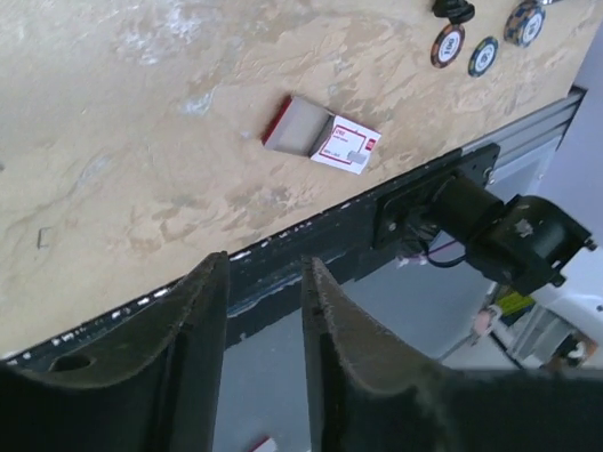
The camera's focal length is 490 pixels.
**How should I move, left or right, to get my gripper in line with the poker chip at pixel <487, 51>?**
right

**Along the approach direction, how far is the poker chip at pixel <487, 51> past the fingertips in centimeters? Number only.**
31.9

